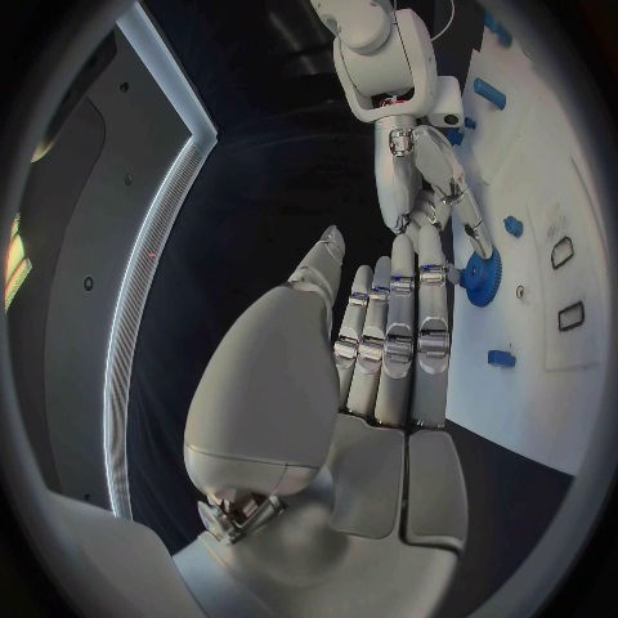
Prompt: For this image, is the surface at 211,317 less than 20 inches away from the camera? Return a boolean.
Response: False

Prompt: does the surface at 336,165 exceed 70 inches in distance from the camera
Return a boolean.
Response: False

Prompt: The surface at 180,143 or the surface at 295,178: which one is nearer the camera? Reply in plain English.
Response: That would be the surface at 295,178.

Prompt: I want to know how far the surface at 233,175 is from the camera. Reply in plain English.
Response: Maybe 36.2 inches.

